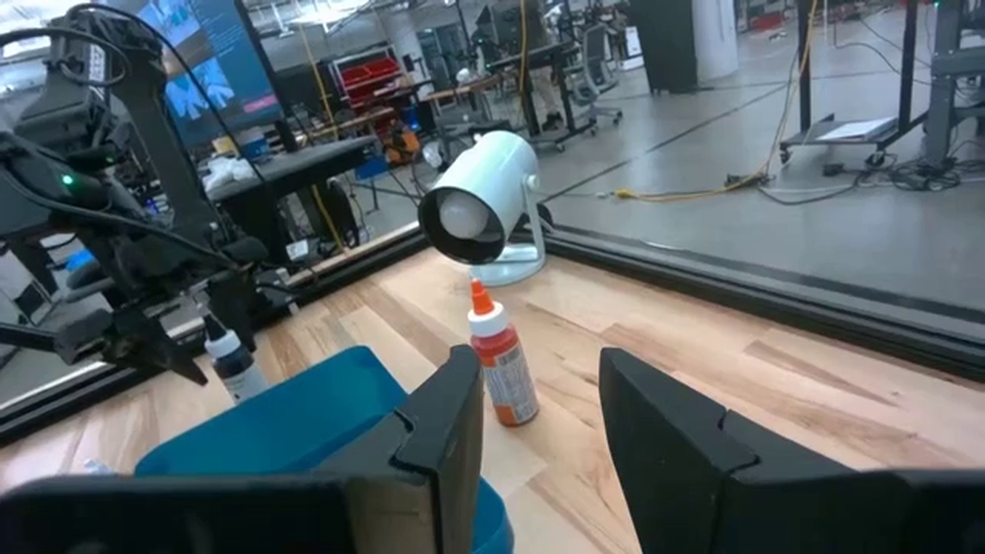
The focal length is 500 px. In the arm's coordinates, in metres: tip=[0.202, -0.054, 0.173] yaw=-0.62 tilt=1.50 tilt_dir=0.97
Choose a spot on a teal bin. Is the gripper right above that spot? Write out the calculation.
Teal bin: pixel (282, 431)
Spot straight below the gripper: below the picture
Error right in the picture ~ -0.238 m
Error up in the picture ~ 0.238 m
Picture right, in the arm's axes = (cos(yaw), sin(yaw)) = (cos(-0.62), sin(-0.62)) = (0.814, -0.581)
Picture up, in the arm's axes = (-sin(yaw), cos(yaw)) = (0.581, 0.814)
Move = error right * picture right + error up * picture up = -0.238 * (0.814, -0.581) + 0.238 * (0.581, 0.814) = (-0.055, 0.332) m
Goal = tip + move = (0.202, -0.054) + (-0.055, 0.332) = (0.147, 0.278) m
Length of the move = sqrt((-0.055)**2 + 0.332**2) = 0.337 m
Lined up (within 0.02 m)? 0.337 >= 0.02, so no
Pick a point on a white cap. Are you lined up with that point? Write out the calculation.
White cap: pixel (487, 323)
Spot straight below the gripper: below the picture
Error right in the picture ~ -0.042 m
Error up in the picture ~ 0.219 m
Picture right, in the arm's axes = (cos(yaw), sin(yaw)) = (cos(-0.62), sin(-0.62)) = (0.814, -0.581)
Picture up, in the arm's axes = (-sin(yaw), cos(yaw)) = (0.581, 0.814)
Move = error right * picture right + error up * picture up = -0.042 * (0.814, -0.581) + 0.219 * (0.581, 0.814) = (0.093, 0.203) m
Goal = tip + move = (0.202, -0.054) + (0.093, 0.203) = (0.295, 0.149) m
Length of the move = sqrt(0.093**2 + 0.203**2) = 0.223 m
Lined up (within 0.02 m)? 0.223 >= 0.02, so no
